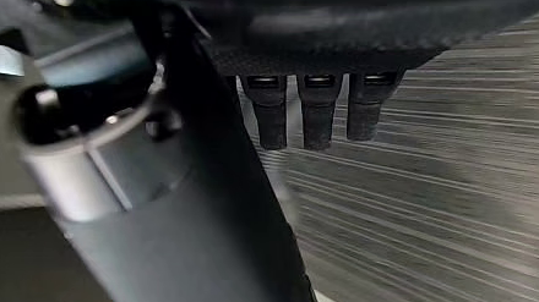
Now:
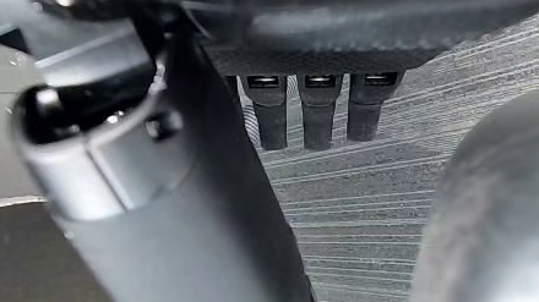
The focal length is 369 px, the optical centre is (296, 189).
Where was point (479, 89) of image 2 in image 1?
[538, 133]
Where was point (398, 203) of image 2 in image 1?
[416, 211]
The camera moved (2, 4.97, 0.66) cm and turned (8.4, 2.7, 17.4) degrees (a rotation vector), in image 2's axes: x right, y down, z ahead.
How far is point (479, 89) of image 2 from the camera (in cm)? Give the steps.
Match in image 1: (538, 133)
Lens distortion: small
With the camera's turn undone = (538, 133) rotated by (-8.4, -2.7, -17.4) degrees = (490, 124)
Parallax in y = 124 − 89 = 35 px
Pixels from centre = 124 − 189 = -65 px
Depth = (focal length × move down − pixels from centre × move ahead) / parallax = (369 × 4.97 − (-65) × 0.66) / 35 = (1833.93 − (-42.9)) / 35 = 1876.83 / 35 = 53.6 cm
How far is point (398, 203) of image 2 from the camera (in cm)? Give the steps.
Match in image 1: (416, 211)
Lens distortion: small
With the camera's turn undone = (416, 211) rotated by (-8.4, -2.7, -17.4) degrees = (408, 230)
Parallax in y = 230 − 203 = 27 px
Pixels from centre = 230 − 189 = 41 px
Depth = (focal length × move down − pixels from centre × move ahead) / parallax = (369 × 4.97 − 41 × 0.66) / 27 = (1833.93 − 27.06) / 27 = 1806.87 / 27 = 66.9 cm
